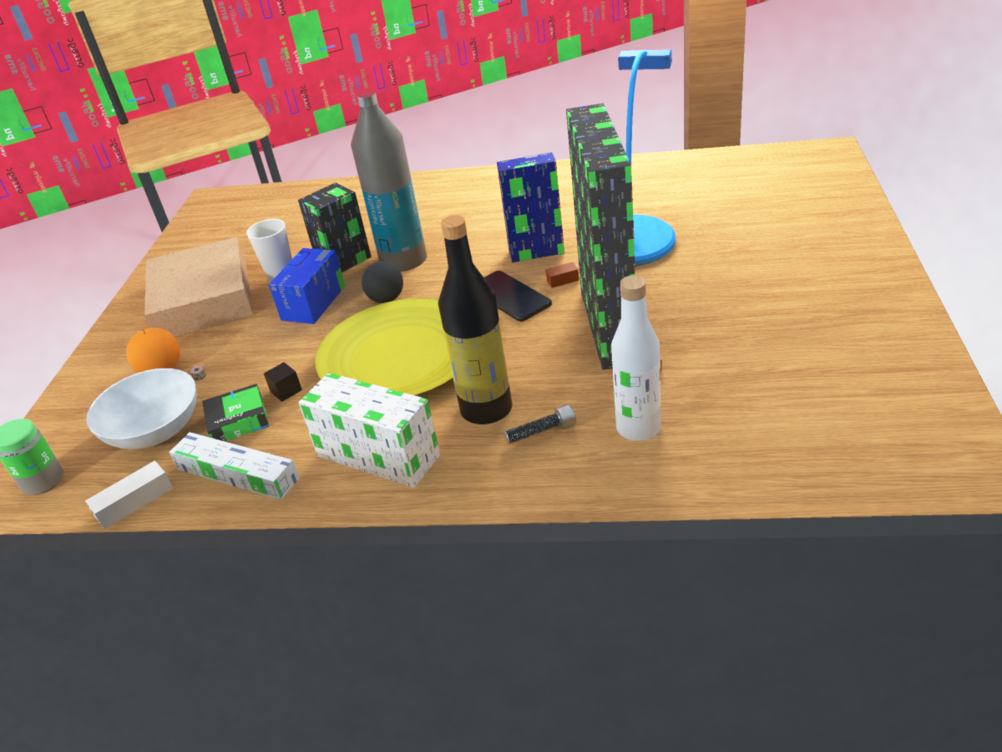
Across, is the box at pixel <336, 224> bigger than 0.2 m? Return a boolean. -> false
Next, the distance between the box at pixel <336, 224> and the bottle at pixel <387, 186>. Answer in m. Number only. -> 0.13
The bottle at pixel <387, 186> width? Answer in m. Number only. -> 0.09
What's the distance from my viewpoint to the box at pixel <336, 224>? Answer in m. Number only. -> 1.57
